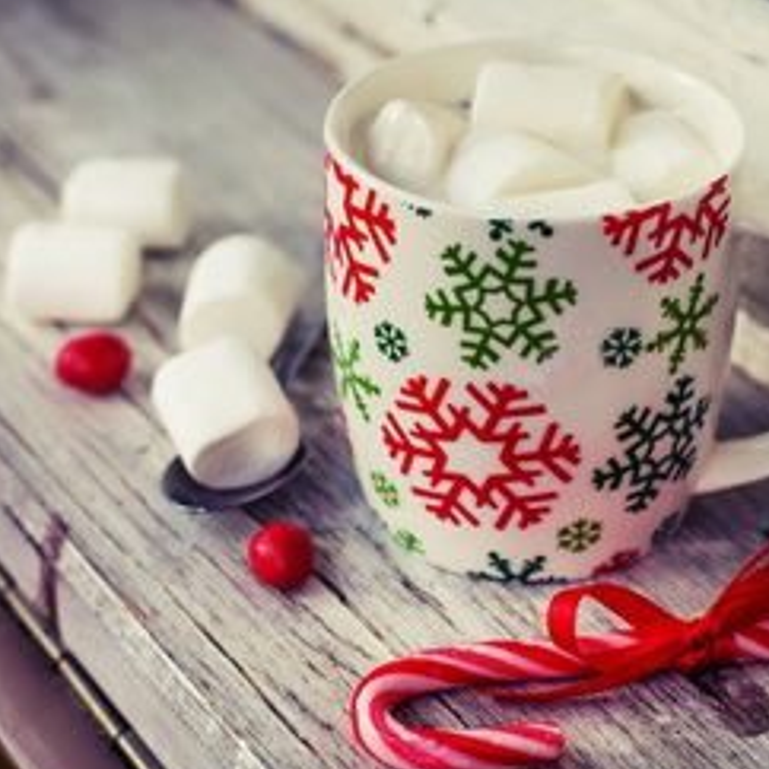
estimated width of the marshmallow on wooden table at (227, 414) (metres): 0.027
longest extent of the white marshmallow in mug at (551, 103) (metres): 0.032
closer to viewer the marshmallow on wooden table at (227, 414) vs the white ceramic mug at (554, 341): white ceramic mug
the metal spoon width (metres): 0.032
